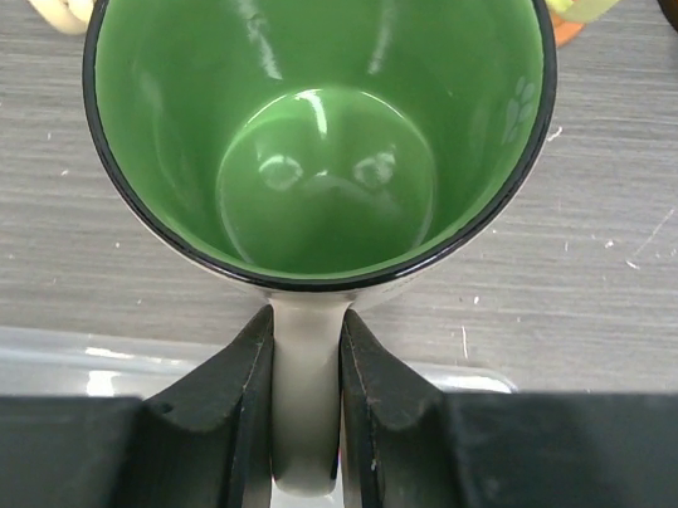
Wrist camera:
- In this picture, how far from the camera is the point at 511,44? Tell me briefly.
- Depth: 11.5cm.
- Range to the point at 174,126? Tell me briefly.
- Looks like 13.7cm.
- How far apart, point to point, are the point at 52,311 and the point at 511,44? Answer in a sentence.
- The distance is about 26.6cm.
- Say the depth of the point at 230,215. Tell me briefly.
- Roughly 16.3cm from the viewpoint.
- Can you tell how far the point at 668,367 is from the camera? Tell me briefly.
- 28.9cm or so.
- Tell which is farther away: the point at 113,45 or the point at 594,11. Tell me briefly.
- the point at 594,11
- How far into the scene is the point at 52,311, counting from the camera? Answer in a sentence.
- The point at 52,311 sits about 26.9cm away.
